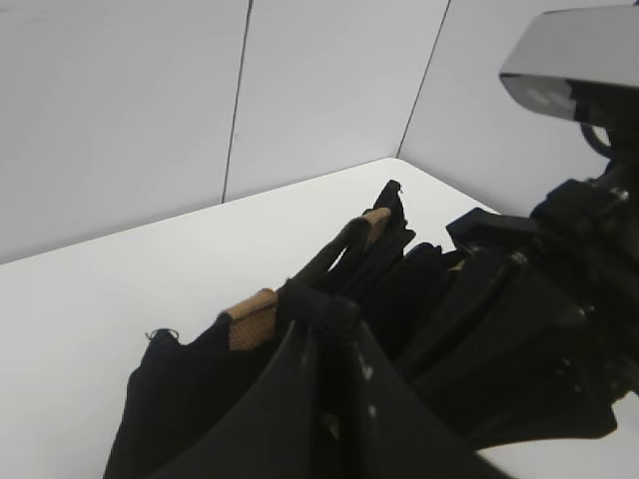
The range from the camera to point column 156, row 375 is 20.1 cm.
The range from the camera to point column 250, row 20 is 54.1 cm.
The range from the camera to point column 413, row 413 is 7.8 cm.
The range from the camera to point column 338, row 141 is 79.4 cm.
